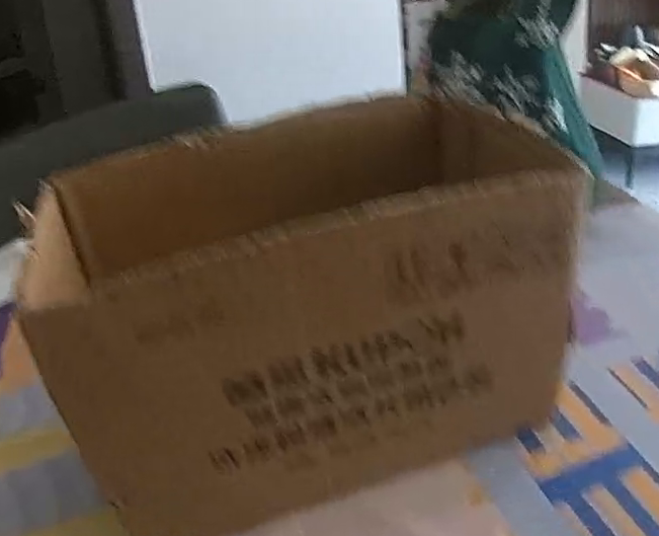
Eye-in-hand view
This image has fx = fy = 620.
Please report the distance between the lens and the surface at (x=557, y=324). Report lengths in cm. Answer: Seen from the camera, the surface at (x=557, y=324) lies at a depth of 27.0 centimeters.
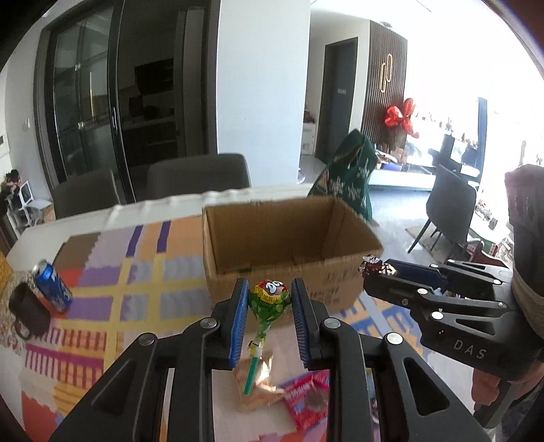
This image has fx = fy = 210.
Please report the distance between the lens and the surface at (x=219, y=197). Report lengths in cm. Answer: Seen from the camera, the surface at (x=219, y=197) lies at a depth of 64.7 centimeters.
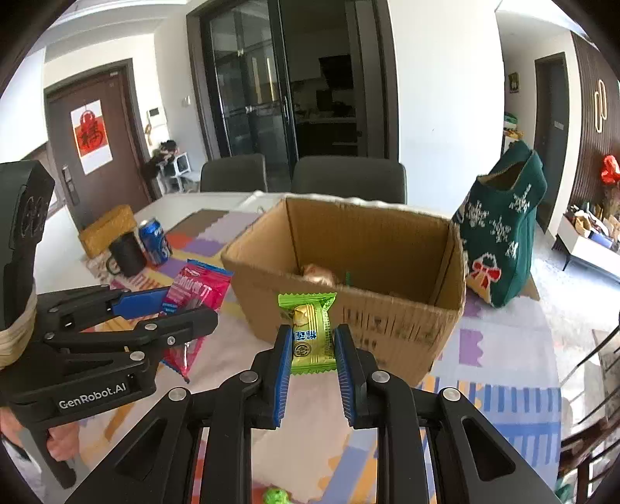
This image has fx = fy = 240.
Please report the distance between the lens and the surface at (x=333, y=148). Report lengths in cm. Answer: Seen from the camera, the surface at (x=333, y=148) lies at a depth of 312.5 centimeters.
